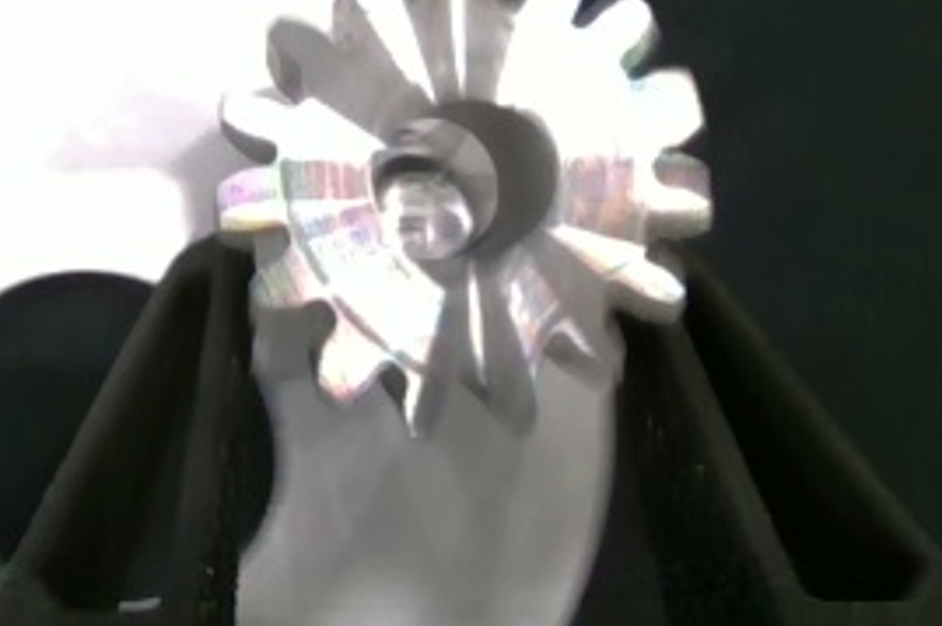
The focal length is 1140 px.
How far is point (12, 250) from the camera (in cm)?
14.9
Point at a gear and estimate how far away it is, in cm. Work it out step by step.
Pixel: (456, 204)
Opposite edges: (276, 309), (653, 30)
Size in pixels = √((653 - 276)² + (309 - 30)²) = 469 px
Real size ≈ 4.1 cm
Depth = focal length × real size / size in pixels = 1140 × 4.1 / 469 = 10.0 cm
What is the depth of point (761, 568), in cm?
7.8
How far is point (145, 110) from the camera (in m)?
0.145
